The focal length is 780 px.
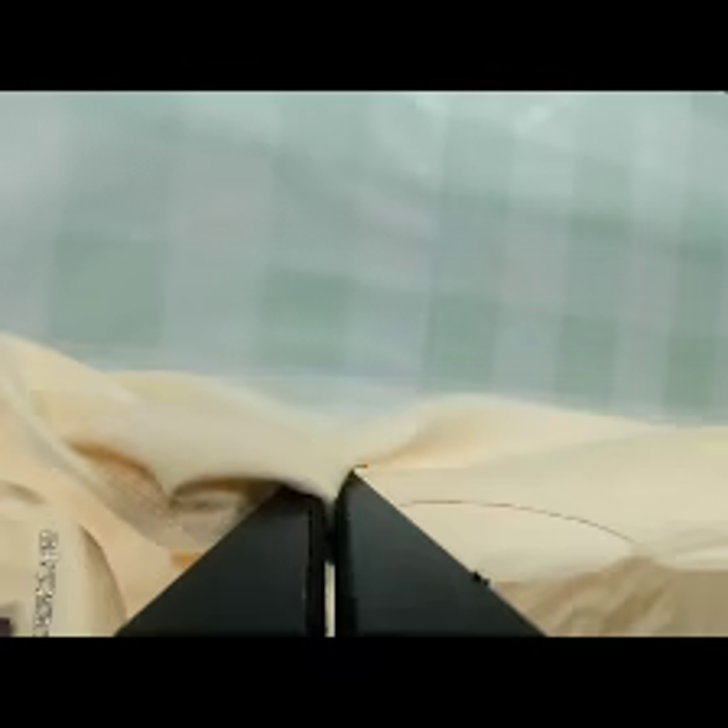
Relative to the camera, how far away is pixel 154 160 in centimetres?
28.5

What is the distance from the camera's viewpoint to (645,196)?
0.404 metres

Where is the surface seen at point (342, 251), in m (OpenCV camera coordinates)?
(0.001, -0.052, 0.323)

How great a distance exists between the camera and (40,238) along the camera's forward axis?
0.268 m

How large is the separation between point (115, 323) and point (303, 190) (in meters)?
0.092

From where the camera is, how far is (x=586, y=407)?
390 millimetres

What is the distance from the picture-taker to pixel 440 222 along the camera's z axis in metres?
0.346

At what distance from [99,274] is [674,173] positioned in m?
0.303

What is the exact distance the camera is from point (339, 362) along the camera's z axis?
12.82 inches

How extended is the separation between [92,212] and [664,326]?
0.968 ft

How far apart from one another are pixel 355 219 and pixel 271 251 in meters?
0.041

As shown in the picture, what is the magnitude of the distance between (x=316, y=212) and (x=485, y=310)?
95 millimetres

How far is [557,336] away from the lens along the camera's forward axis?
38.0 centimetres

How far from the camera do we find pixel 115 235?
280 millimetres

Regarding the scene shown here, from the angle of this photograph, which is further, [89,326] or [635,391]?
[635,391]

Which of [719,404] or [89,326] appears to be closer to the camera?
[89,326]

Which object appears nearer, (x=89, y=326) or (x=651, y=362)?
(x=89, y=326)

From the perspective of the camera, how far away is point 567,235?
380 mm

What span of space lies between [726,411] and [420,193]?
22.8 centimetres

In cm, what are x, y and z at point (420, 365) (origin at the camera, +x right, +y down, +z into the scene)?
(3.6, -0.5, 34.4)

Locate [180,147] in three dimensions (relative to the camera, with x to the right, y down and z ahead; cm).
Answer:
(-5.9, -8.5, 28.9)
